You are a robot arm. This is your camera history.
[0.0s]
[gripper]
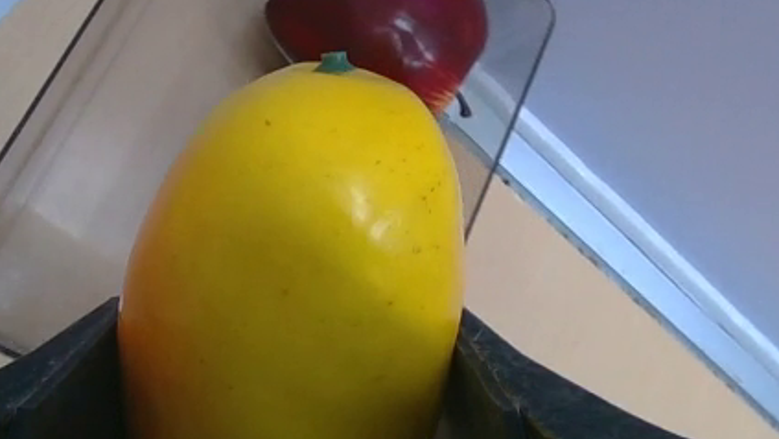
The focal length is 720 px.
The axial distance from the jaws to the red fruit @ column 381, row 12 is 0.158 m.
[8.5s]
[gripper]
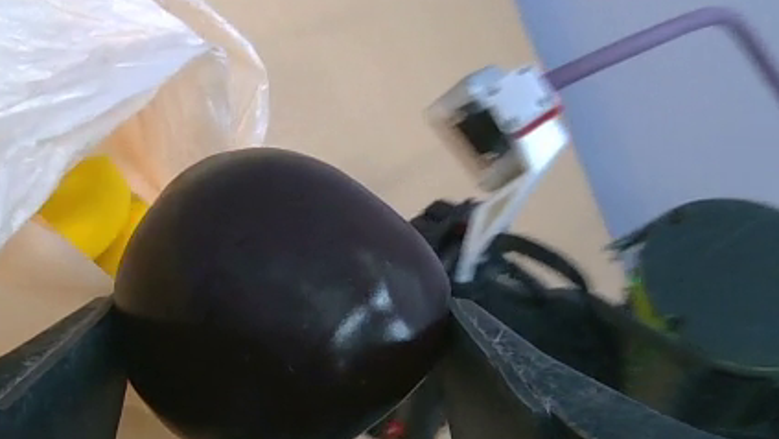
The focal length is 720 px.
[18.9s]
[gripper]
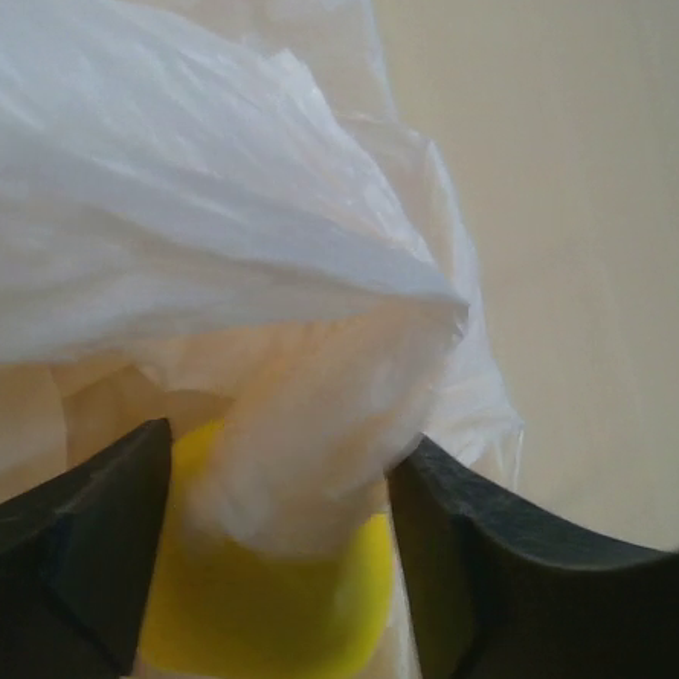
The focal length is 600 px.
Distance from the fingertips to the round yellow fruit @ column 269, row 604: 0.042 m.
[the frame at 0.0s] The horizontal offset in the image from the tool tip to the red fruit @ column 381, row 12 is 0.033 m right.
